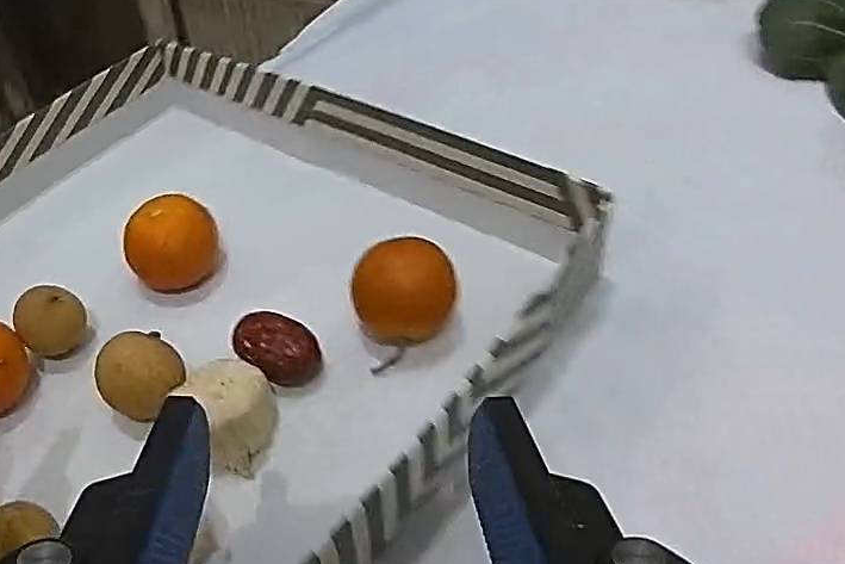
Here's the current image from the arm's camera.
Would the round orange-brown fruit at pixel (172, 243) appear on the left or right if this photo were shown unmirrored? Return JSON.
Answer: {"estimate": "left"}
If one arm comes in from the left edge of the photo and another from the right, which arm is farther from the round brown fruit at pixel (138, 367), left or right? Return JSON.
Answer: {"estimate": "right"}
